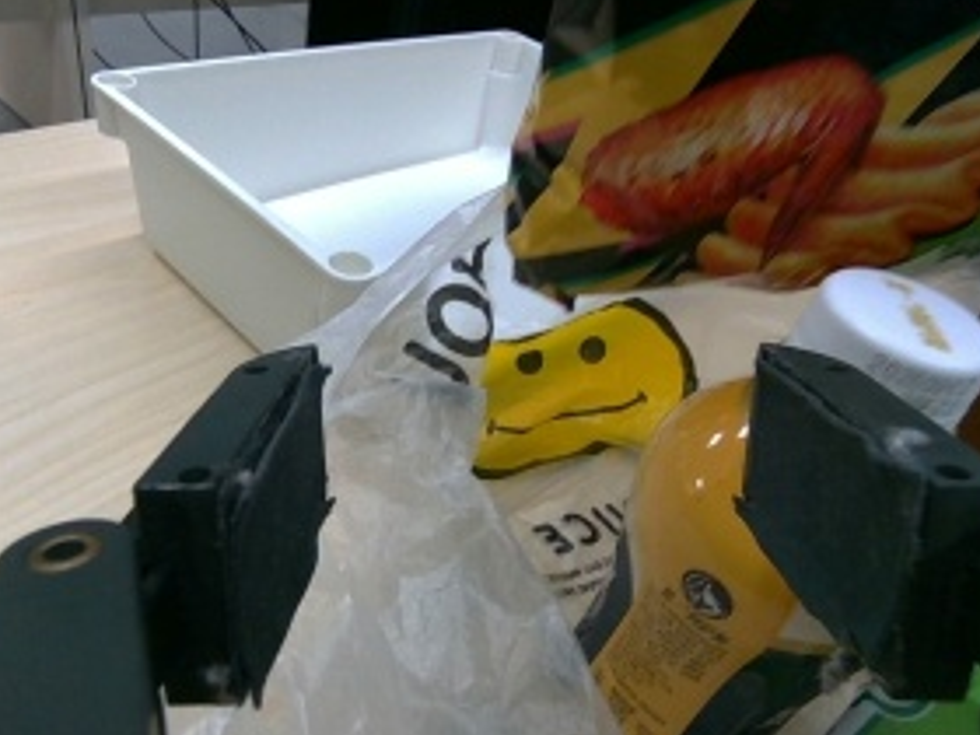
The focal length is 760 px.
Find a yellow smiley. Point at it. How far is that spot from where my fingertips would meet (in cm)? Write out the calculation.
Where the fingertips would meet: pixel (544, 394), depth ≈ 11.4 cm
Yellow smiley: pixel (589, 379), depth ≈ 31.7 cm
Forward = object depth − fingertip depth = 31.7 − 11.4 = 20.3 cm
Right of the fingertips ≈ 3.6 cm
Down from the fingertips ≈ 0.7 cm
Total distance = √(forward² + right² + down²) = √(20.3² + 3.6² + 0.7²) = 20.6 cm
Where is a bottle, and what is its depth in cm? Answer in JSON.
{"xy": [712, 607], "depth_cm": 14.3}
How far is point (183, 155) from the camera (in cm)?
30.1
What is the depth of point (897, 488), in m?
0.07
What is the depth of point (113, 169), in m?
0.44
